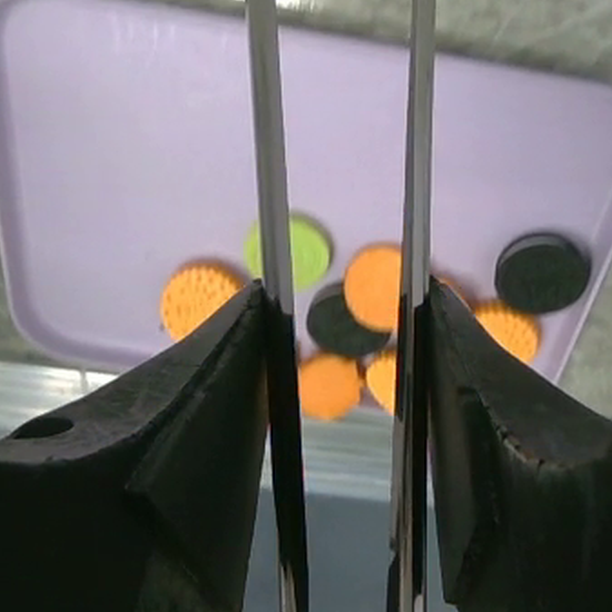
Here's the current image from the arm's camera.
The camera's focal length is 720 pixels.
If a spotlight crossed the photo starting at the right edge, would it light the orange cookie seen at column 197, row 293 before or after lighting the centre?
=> after
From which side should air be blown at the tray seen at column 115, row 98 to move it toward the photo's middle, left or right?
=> left
